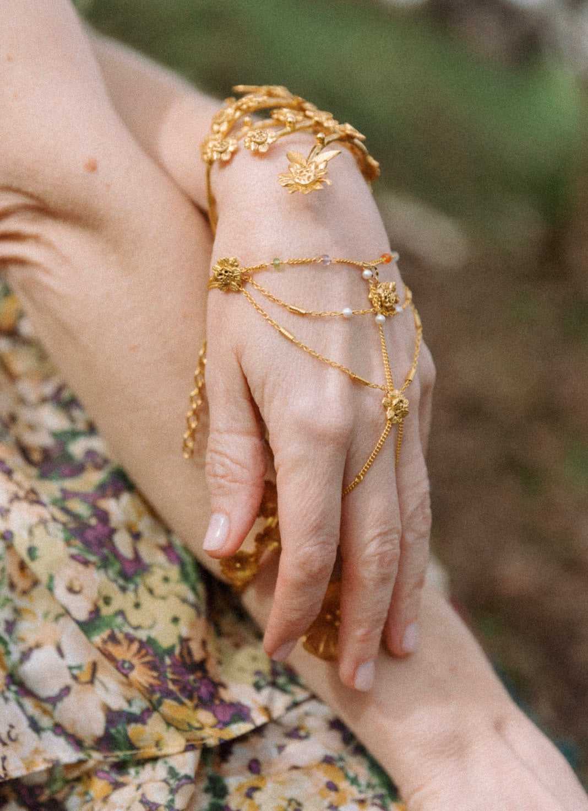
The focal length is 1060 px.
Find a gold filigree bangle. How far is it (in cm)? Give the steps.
Pixel: (275, 130)
Edge pixels: (211, 128), (376, 160)
Size in pixels = √((376 − 211)² + (160 − 128)²) = 168 px
Real size ≈ 6.3 cm
Depth = focal length × real size ÷ size in pixels = 1060 × 6.3 ÷ 168 = 39.8 cm
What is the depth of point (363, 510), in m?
0.369
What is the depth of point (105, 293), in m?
0.397
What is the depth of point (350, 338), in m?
0.373
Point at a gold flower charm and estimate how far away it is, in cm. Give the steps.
Pixel: (306, 172)
Edge pixels: (280, 185), (340, 151)
Size in pixels = √((340 − 280)² + (185 − 151)²) = 69 px
Real size ≈ 2.4 cm
Depth = focal length × real size ÷ size in pixels = 1060 × 2.4 ÷ 69 = 36.9 cm
